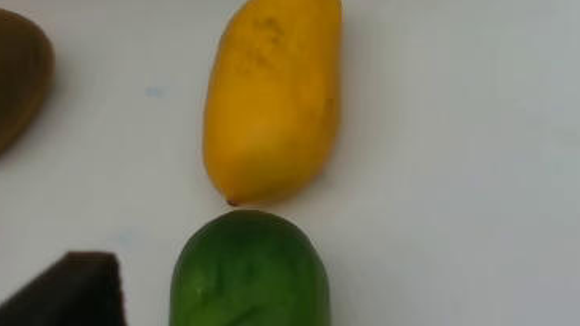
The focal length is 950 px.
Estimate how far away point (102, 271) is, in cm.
11.0
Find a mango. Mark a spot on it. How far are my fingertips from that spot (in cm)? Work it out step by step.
Where the fingertips would meet: pixel (445, 300), depth ~ 12.0 cm
Mango: pixel (272, 86), depth ~ 40.6 cm
Forward = object depth - fingertip depth = 40.6 - 12.0 = 28.6 cm
Right of the fingertips ~ -6.2 cm
Down from the fingertips ~ -1.7 cm
Straight-line distance = sqrt(forward**2 + right**2 + down**2) = sqrt(28.6**2 + (-6.2)**2 + (-1.7)**2) = 29.3 cm
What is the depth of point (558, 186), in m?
0.43
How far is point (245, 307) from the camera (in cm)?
32.6
